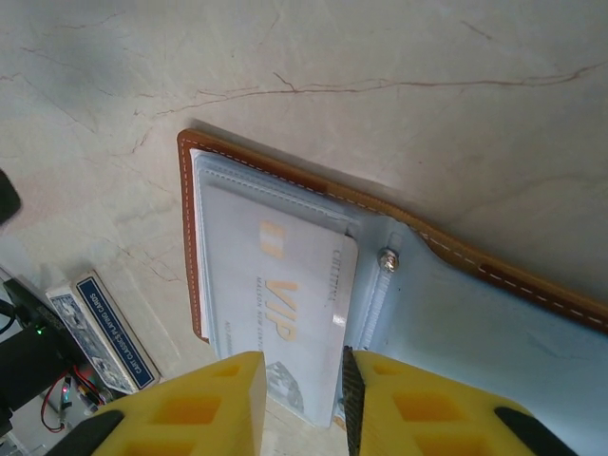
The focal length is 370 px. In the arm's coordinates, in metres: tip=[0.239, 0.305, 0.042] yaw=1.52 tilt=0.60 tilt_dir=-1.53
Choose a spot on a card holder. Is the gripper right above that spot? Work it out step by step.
Card holder: pixel (446, 313)
Where the gripper would land: (346, 320)
Error right in the image ≈ 0.025 m
Error up in the image ≈ 0.011 m
Image right, in the arm's axes = (cos(yaw), sin(yaw)) = (cos(1.52), sin(1.52)) = (0.051, 0.999)
Image up, in the arm's axes = (-sin(yaw), cos(yaw)) = (-0.999, 0.051)
Move = error right * image right + error up * image up = 0.025 * (0.051, 0.999) + 0.011 * (-0.999, 0.051) = (-0.010, 0.026) m
Target = tip + move = (0.239, 0.305) + (-0.010, 0.026) = (0.229, 0.331) m
Length of the move = sqrt((-0.010)^2 + 0.026^2) = 0.028 m
Lined up (within 0.02 m)? 0.028 >= 0.02, so no
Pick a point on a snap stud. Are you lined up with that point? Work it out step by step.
Snap stud: pixel (388, 256)
Where the gripper would land: (346, 320)
Error right in the image ≈ 0.010 m
Error up in the image ≈ 0.024 m
Image right, in the arm's axes = (cos(yaw), sin(yaw)) = (cos(1.52), sin(1.52)) = (0.051, 0.999)
Image up, in the arm's axes = (-sin(yaw), cos(yaw)) = (-0.999, 0.051)
Move = error right * image right + error up * image up = 0.010 * (0.051, 0.999) + 0.024 * (-0.999, 0.051) = (-0.023, 0.011) m
Target = tip + move = (0.239, 0.305) + (-0.023, 0.011) = (0.216, 0.316) m
Length of the move = sqrt((-0.023)^2 + 0.011^2) = 0.025 m
Lined up (within 0.02 m)? 0.025 >= 0.02, so no
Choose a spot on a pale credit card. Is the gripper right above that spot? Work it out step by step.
Pale credit card: pixel (276, 304)
Where the gripper would land: (346, 320)
Error right in the image ≈ -0.025 m
Error up in the image ≈ -0.006 m, ignoring height (the point only appears above the landing spot because of the viewpoint)
Image right, in the arm's axes = (cos(yaw), sin(yaw)) = (cos(1.52), sin(1.52)) = (0.051, 0.999)
Image up, in the arm's axes = (-sin(yaw), cos(yaw)) = (-0.999, 0.051)
Move = error right * image right + error up * image up = -0.025 * (0.051, 0.999) + (-0.006) * (-0.999, 0.051) = (0.005, -0.025) m
Target = tip + move = (0.239, 0.305) + (0.005, -0.025) = (0.244, 0.280) m
Length of the move = sqrt(0.005^2 + (-0.025)^2) = 0.025 m
Lined up (within 0.02 m)? 0.025 >= 0.02, so no
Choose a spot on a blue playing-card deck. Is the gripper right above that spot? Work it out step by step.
Blue playing-card deck: pixel (100, 328)
Where the gripper would land: (346, 320)
Error right in the image ≈ -0.175 m
Error up in the image ≈ -0.098 m
Image right, in the arm's axes = (cos(yaw), sin(yaw)) = (cos(1.52), sin(1.52)) = (0.051, 0.999)
Image up, in the arm's axes = (-sin(yaw), cos(yaw)) = (-0.999, 0.051)
Move = error right * image right + error up * image up = -0.175 * (0.051, 0.999) + (-0.098) * (-0.999, 0.051) = (0.089, -0.180) m
Target = tip + move = (0.239, 0.305) + (0.089, -0.180) = (0.328, 0.125) m
Length of the move = sqrt(0.089^2 + (-0.180)^2) = 0.201 m
Lined up (within 0.02 m)? 0.201 >= 0.02, so no
